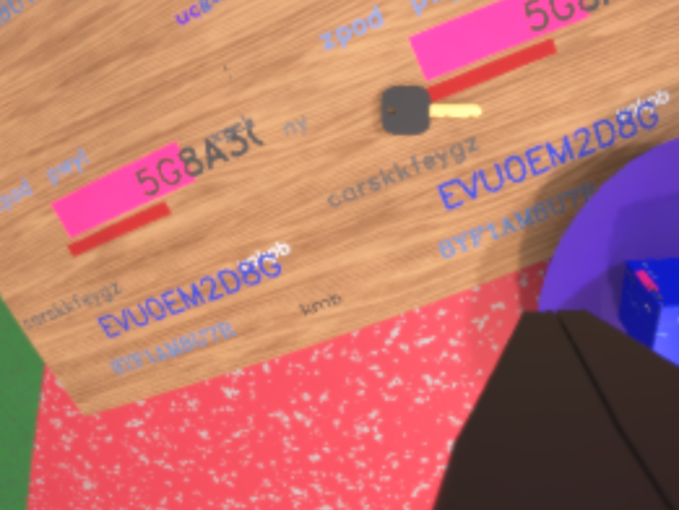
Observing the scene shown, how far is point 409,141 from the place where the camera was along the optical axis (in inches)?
13.53

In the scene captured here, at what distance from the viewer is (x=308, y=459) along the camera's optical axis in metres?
0.450

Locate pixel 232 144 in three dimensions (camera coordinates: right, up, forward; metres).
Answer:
(-0.060, 0.061, 0.350)

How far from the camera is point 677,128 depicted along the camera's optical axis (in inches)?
12.99

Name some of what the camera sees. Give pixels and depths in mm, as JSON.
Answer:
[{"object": "key", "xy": [417, 110], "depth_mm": 333}]

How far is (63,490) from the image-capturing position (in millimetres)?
491

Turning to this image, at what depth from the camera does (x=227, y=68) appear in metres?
0.331

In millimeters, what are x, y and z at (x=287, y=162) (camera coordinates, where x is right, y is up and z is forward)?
(-29, 51, 353)

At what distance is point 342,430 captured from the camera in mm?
436

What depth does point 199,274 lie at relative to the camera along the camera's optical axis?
1.271 feet

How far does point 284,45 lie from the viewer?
0.324 meters
